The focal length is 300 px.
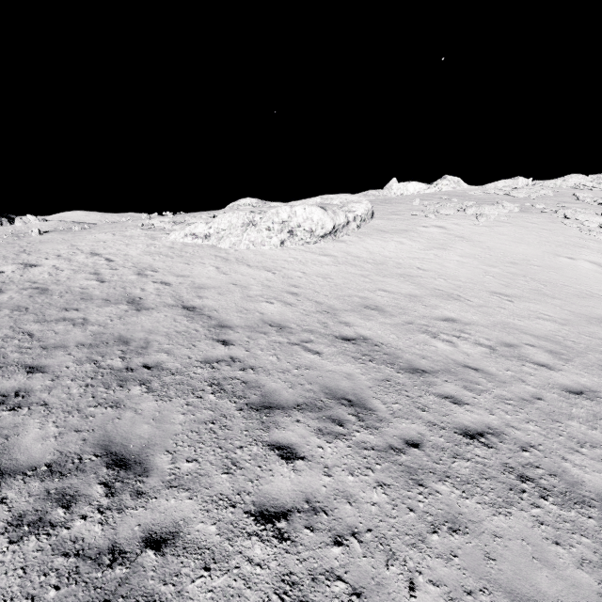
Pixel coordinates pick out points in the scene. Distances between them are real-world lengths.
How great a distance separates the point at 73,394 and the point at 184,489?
336 centimetres

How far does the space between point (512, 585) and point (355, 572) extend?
1.81 metres

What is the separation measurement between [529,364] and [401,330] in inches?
142

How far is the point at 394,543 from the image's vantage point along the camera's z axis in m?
3.73

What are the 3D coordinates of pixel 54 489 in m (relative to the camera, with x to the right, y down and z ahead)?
(-3.23, 2.47, 3.94)

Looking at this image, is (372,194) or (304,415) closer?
(304,415)

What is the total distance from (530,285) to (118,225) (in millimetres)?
30805

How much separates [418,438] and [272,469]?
8.97 feet

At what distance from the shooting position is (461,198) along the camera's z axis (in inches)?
1230

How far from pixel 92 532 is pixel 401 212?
27493 mm

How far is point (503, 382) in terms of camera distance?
7711 millimetres

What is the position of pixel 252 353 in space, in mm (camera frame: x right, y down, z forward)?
(-1279, 1378, 7945)

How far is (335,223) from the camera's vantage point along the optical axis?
65.0 feet

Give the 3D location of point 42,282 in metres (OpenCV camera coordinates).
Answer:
(-11.12, -0.79, 12.97)

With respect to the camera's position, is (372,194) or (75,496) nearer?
(75,496)

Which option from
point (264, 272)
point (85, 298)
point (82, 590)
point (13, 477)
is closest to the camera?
point (82, 590)

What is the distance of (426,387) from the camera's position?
713 cm

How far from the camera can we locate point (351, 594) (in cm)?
320

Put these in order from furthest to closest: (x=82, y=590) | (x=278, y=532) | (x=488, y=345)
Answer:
1. (x=488, y=345)
2. (x=278, y=532)
3. (x=82, y=590)

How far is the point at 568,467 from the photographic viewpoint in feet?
17.3

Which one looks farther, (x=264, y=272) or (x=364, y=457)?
(x=264, y=272)

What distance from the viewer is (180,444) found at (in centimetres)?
484

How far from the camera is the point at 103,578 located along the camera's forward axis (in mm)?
3104
